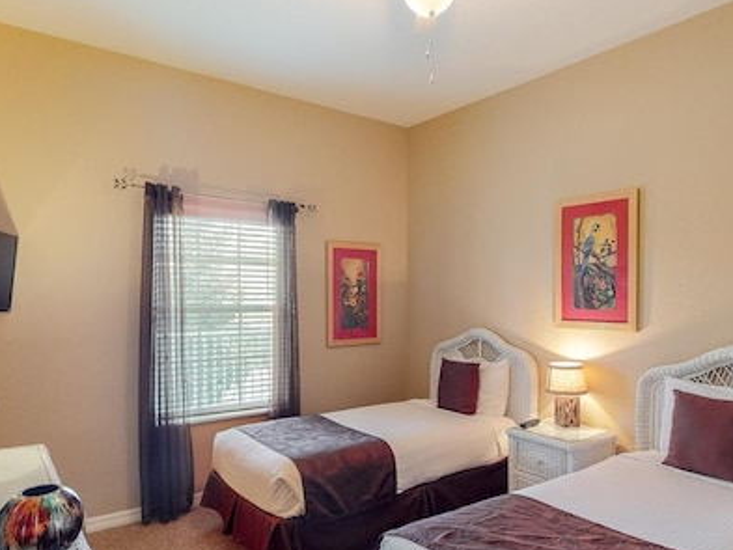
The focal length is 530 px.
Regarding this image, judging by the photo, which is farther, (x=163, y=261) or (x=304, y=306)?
(x=304, y=306)

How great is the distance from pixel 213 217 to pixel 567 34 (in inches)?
103

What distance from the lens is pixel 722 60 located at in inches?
115

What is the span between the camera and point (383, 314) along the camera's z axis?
483cm

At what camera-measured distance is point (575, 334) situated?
357 centimetres

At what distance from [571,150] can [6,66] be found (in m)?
3.56

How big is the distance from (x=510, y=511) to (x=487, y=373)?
5.88 ft

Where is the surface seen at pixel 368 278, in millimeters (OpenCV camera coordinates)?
(21, 44, 4720)

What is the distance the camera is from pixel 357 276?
183 inches

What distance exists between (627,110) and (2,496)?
3.77 m

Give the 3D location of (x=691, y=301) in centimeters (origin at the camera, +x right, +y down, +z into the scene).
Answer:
(184, 15, 298)

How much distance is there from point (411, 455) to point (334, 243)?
78.1 inches

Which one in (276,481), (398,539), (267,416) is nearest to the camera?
(398,539)

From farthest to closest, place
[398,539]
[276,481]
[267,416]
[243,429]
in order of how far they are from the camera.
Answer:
[267,416], [243,429], [276,481], [398,539]

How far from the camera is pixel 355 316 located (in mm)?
4620

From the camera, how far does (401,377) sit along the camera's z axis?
16.1 ft

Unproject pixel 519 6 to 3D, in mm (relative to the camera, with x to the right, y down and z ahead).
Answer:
(826, -1436, 2936)

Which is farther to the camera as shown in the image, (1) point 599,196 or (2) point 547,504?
(1) point 599,196

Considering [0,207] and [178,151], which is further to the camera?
[178,151]

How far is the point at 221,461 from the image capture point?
326 centimetres

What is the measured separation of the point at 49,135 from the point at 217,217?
1111 mm

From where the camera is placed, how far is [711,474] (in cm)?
243

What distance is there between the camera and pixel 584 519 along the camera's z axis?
80.9 inches
